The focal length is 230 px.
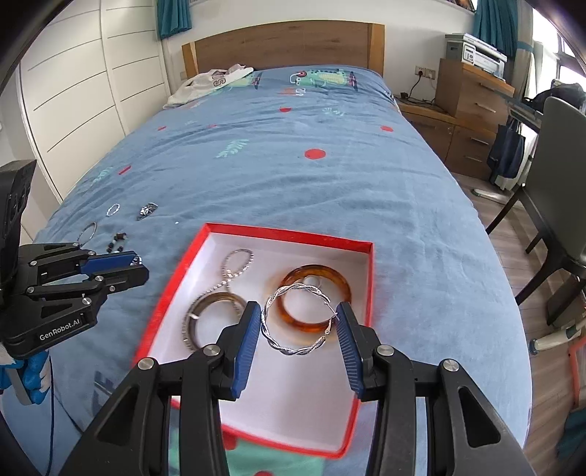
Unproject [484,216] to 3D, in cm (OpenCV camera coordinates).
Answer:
(115.5, -20.5, 103.5)

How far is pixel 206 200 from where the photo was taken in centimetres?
34.9

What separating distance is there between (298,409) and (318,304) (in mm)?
108

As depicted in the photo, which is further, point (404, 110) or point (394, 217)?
point (404, 110)

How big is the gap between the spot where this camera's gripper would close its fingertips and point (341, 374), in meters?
0.10

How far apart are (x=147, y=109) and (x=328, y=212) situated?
1934mm

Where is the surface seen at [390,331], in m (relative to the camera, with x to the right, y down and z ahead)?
(0.089, 0.080, 0.196)

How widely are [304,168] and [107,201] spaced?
47.7 cm

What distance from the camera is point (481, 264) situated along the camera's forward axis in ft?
0.79

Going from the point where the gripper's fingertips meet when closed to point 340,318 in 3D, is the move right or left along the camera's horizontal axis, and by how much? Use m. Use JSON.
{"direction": "right", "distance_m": 0.020}

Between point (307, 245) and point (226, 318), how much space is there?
0.12 metres

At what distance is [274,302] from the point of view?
0.757 ft

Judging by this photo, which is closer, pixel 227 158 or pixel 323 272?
pixel 323 272

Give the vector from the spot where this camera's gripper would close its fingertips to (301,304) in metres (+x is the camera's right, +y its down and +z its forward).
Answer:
(0.002, 0.020, 0.098)

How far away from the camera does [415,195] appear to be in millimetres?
331

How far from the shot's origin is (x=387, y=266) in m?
0.24

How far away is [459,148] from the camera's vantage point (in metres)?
1.17

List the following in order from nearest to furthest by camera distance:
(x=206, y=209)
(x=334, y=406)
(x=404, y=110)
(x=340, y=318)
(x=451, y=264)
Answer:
(x=340, y=318), (x=334, y=406), (x=451, y=264), (x=206, y=209), (x=404, y=110)

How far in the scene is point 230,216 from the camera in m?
0.32

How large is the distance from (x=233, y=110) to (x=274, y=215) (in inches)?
27.17

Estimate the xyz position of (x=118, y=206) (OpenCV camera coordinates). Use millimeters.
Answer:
(-399, -96, 375)

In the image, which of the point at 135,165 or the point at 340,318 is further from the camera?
the point at 135,165

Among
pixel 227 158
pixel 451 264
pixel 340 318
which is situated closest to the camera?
pixel 340 318

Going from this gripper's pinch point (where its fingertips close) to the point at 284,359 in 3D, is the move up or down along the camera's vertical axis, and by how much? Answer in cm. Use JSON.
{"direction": "down", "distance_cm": 6.6}

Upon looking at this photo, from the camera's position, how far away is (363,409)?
0.500 feet

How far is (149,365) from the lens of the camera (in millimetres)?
60

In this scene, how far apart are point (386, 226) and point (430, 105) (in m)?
1.59
